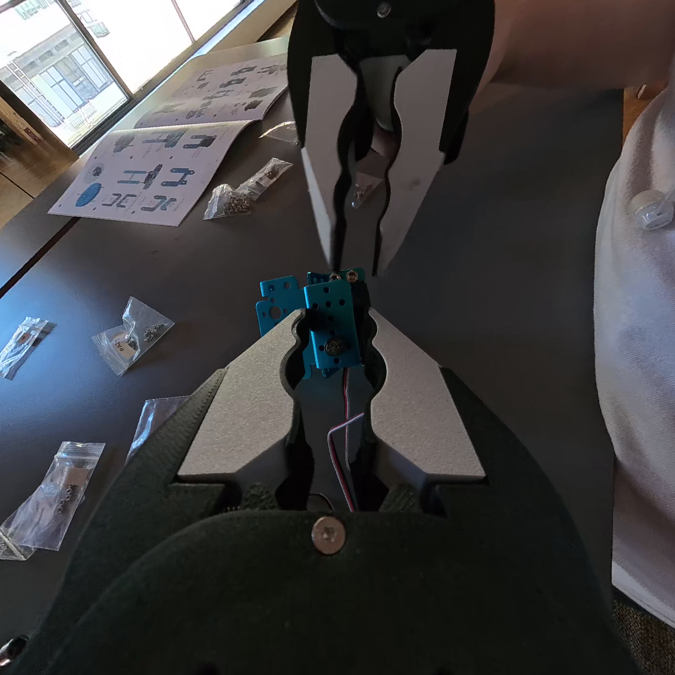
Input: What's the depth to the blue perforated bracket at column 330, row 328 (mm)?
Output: approx. 140 mm
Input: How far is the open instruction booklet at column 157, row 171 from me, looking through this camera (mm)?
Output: approx. 385 mm
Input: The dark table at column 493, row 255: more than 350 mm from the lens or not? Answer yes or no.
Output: no
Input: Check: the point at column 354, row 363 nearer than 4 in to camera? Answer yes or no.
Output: no
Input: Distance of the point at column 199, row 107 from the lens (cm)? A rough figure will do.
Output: approx. 47 cm
